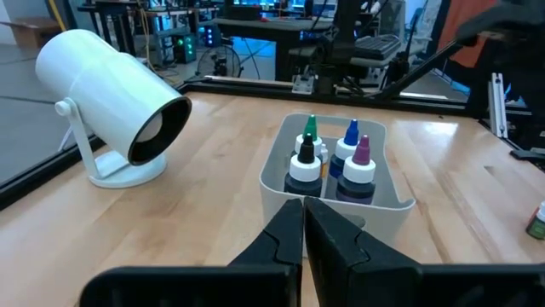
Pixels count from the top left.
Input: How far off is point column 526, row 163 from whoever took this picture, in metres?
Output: Around 0.47 metres.
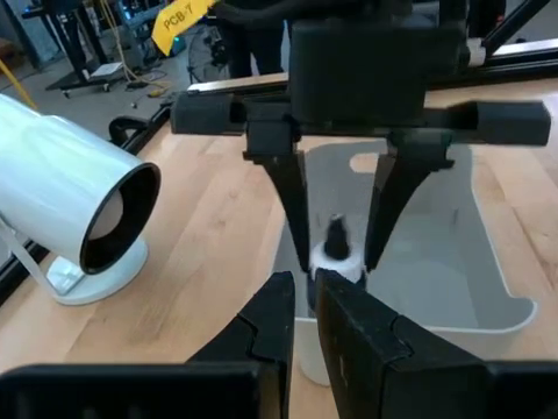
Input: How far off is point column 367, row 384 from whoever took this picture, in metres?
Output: Around 0.07 metres.
